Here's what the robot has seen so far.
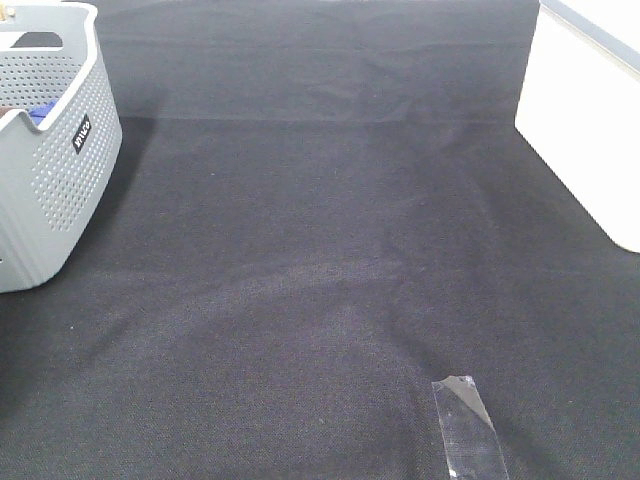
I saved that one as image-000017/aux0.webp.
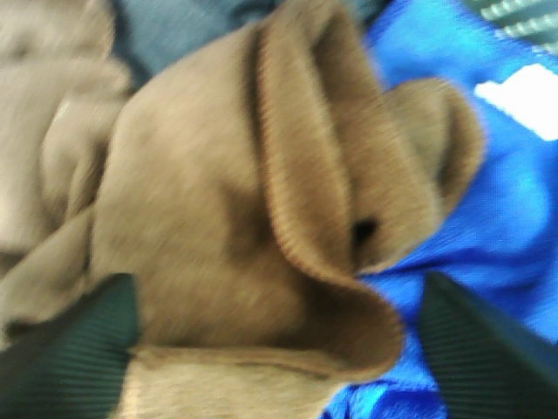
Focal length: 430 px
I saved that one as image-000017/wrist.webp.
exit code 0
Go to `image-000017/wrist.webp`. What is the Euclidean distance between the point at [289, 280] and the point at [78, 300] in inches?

2 inches

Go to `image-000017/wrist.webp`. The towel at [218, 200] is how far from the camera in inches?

5 inches

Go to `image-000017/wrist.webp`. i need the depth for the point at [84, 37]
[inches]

7 inches

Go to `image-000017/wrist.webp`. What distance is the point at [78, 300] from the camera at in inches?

4 inches

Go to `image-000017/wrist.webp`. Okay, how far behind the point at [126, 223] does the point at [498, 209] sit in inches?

1 inch

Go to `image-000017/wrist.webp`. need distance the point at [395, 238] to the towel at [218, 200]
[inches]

2 inches

